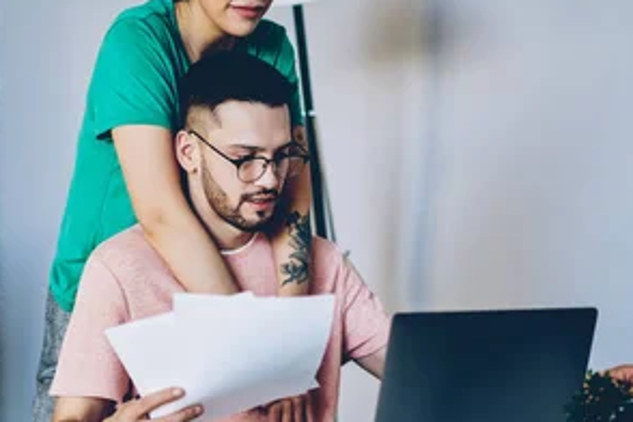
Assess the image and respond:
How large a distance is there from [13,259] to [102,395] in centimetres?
179

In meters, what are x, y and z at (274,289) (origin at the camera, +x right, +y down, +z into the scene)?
(-0.06, 0.12, 2.04)

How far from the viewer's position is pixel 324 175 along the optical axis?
3.01 m

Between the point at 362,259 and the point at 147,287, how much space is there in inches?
55.1

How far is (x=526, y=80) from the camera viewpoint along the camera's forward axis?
10.3 ft

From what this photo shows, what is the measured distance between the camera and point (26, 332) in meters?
3.49

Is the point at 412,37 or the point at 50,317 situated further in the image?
the point at 412,37

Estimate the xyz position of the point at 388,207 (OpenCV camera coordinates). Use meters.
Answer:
(0.17, -0.01, 3.23)

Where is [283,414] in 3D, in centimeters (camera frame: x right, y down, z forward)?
(-5, 29, 192)

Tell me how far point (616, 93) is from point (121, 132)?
1.35 m

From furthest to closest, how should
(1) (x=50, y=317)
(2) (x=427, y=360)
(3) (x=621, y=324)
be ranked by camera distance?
1. (3) (x=621, y=324)
2. (1) (x=50, y=317)
3. (2) (x=427, y=360)

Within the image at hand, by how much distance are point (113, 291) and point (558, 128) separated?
1.54m

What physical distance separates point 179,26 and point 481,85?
1.04 metres

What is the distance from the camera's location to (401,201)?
3227mm

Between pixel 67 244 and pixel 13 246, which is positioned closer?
pixel 67 244

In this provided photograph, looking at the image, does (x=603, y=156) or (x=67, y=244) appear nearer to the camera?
(x=67, y=244)

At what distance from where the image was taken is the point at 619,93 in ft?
10.2

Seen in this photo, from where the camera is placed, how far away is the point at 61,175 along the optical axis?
347 centimetres

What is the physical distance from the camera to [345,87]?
129 inches

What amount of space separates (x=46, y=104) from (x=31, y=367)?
675 mm

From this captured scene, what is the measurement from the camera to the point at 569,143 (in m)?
3.12

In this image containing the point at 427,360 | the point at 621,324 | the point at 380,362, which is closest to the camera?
the point at 427,360

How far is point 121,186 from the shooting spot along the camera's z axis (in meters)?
2.37
